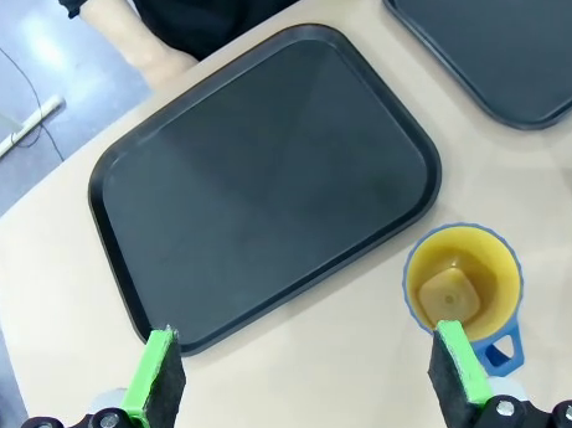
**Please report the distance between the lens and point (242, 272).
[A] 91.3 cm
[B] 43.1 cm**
B

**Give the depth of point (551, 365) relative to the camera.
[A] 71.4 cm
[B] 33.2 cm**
B

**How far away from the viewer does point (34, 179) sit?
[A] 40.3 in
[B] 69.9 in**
B

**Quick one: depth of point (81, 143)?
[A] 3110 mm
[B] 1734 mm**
B

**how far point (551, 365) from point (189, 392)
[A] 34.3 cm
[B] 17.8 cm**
A

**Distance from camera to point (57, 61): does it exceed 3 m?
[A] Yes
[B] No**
B

